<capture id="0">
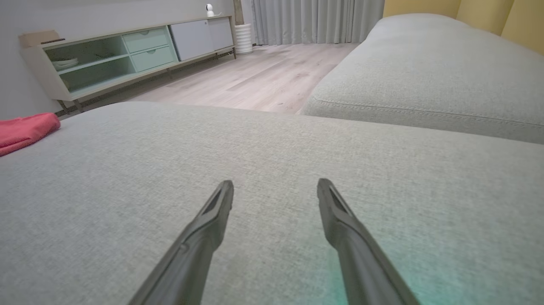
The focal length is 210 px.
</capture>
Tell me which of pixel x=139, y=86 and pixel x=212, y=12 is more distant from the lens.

pixel x=212, y=12

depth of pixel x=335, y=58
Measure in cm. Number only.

220

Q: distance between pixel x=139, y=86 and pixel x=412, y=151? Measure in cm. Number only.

249

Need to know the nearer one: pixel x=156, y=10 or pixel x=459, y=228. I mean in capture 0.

pixel x=459, y=228

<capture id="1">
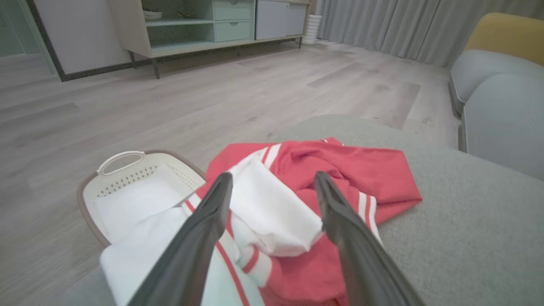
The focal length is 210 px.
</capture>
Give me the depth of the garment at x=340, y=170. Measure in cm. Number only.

22

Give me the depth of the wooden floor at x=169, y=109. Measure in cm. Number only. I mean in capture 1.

109

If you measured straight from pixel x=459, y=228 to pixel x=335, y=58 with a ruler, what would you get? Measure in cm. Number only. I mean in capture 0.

248

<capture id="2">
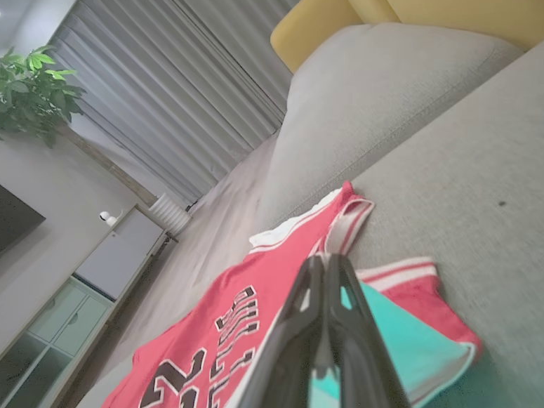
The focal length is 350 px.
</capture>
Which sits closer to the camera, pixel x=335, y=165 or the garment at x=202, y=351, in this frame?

garment at x=202, y=351

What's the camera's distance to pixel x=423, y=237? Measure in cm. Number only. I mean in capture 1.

17

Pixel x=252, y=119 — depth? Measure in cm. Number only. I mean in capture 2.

371

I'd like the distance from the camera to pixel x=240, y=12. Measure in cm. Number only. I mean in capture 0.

276

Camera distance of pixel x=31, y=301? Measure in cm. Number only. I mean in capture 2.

230

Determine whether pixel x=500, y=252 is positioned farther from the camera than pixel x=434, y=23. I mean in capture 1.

nope

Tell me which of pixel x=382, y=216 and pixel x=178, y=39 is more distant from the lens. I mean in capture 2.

pixel x=178, y=39

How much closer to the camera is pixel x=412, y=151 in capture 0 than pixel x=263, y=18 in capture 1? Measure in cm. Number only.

169

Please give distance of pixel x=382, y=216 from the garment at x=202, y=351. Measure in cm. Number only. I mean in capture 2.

22

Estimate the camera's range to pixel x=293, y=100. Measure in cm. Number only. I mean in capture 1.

130

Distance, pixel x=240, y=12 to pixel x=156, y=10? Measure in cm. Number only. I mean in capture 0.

121

